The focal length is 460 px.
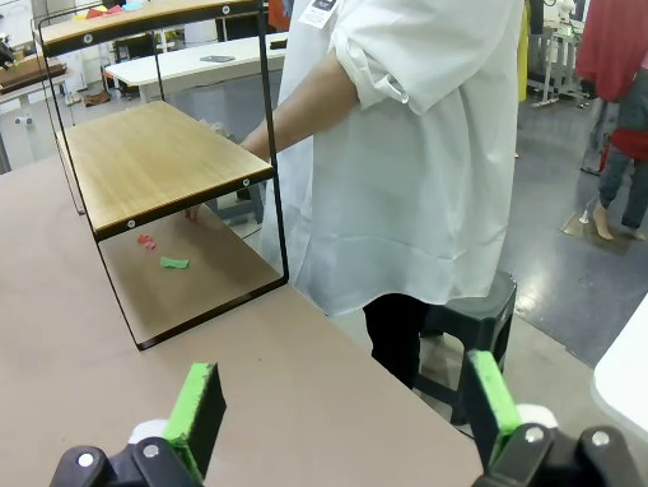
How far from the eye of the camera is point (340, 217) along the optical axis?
0.652m

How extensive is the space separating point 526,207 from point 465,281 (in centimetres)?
184.2

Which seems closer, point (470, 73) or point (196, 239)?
point (470, 73)

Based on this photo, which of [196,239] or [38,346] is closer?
[38,346]

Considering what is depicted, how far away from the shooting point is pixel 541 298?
1692mm

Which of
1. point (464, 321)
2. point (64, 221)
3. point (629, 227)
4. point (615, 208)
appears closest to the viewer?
point (64, 221)

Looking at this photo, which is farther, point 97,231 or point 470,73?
point 470,73

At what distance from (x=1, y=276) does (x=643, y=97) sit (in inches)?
90.61

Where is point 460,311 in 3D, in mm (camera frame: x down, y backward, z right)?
(178, -1153, 355)

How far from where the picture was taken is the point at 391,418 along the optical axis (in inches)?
16.30

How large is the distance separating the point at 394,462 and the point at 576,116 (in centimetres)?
410.3

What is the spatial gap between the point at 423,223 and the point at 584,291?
4.753 feet

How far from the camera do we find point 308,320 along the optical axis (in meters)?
0.531

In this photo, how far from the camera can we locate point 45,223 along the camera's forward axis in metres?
0.739

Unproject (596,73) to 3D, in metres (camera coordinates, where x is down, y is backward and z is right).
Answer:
(-0.769, -1.732, 1.240)

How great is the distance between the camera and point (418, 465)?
0.369 meters

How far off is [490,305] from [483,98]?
749mm

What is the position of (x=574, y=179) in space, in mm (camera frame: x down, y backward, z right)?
(-397, -2554, 1565)

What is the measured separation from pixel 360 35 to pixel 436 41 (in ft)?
0.267

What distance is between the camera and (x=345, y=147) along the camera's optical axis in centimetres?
59.6

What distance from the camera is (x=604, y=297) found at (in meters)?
1.662

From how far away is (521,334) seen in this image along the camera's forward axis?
1547mm

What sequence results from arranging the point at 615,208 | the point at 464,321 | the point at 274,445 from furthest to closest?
the point at 615,208 → the point at 464,321 → the point at 274,445
